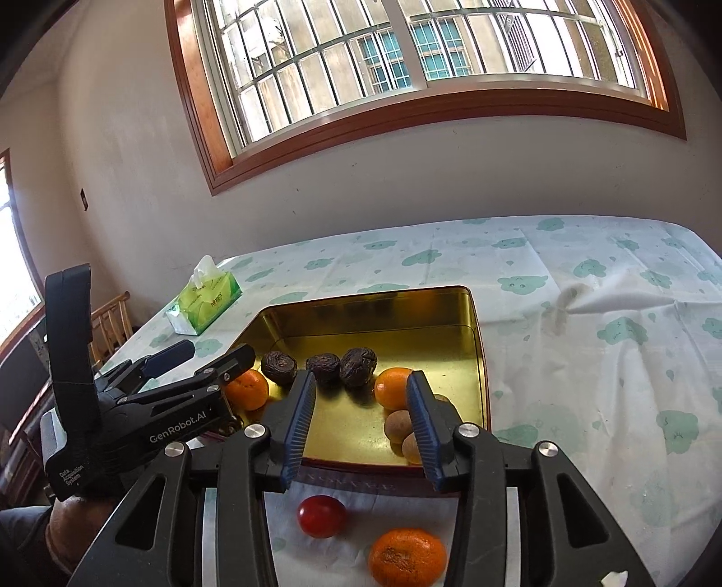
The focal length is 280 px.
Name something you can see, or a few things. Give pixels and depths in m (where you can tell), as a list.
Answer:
- orange [407, 556]
- gold tin tray [479, 361]
- red fruit [321, 516]: 0.129 m
- green tissue box [204, 304]: 0.430 m

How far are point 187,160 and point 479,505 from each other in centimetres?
118.1

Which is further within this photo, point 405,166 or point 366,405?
point 405,166

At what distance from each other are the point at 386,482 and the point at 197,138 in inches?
42.78

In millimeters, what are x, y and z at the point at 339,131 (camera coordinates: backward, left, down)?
(-599, 50, -443)

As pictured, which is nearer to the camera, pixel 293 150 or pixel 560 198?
pixel 560 198

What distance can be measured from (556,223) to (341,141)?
534 millimetres

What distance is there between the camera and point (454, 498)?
0.452 ft

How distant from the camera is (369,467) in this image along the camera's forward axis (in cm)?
12.9

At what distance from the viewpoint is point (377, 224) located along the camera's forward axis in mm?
717

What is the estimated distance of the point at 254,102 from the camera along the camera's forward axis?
805mm

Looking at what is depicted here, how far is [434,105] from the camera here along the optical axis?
0.486m

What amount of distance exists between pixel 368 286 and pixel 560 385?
289 millimetres

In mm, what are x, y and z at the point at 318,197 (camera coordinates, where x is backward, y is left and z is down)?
(-735, 114, -309)

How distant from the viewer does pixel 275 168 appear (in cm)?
72.6

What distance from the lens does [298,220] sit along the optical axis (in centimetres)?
80.0

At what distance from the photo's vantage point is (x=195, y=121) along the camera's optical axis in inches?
27.03

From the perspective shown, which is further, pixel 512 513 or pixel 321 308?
pixel 321 308
